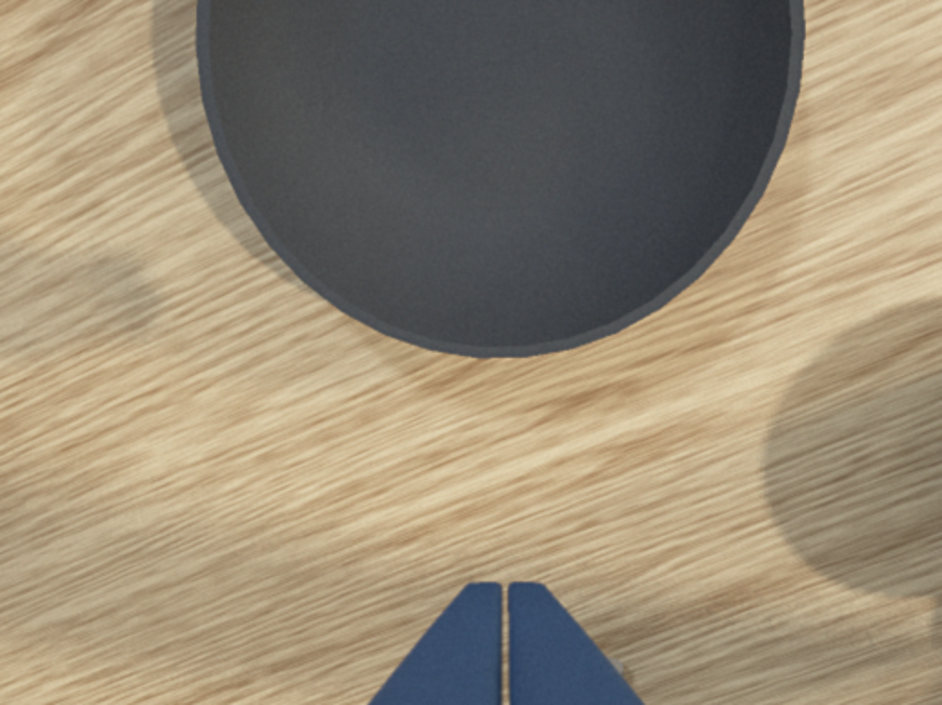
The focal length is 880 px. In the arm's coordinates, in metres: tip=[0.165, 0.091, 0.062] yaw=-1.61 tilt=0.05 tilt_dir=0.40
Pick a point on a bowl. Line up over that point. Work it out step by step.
Bowl: pixel (499, 142)
Going straight down, the gripper lands at: (513, 351)
Offset right in the picture: about -0.005 m
Offset up in the picture: about 0.048 m
Picture right, in the arm's axes = (cos(yaw), sin(yaw)) = (cos(-1.61), sin(-1.61)) = (-0.039, -0.999)
Picture up, in the arm's axes = (-sin(yaw), cos(yaw)) = (0.999, -0.039)
Move = offset right * picture right + offset up * picture up = -0.005 * (-0.039, -0.999) + 0.048 * (0.999, -0.039) = (0.048, 0.003) m
Goal = tip + move = (0.165, 0.091) + (0.048, 0.003) = (0.213, 0.094) m
Distance to move = sqrt(0.048^2 + 0.003^2) = 0.048 m
Already lined up (within 0.02 m)? 0.048 >= 0.02, so no
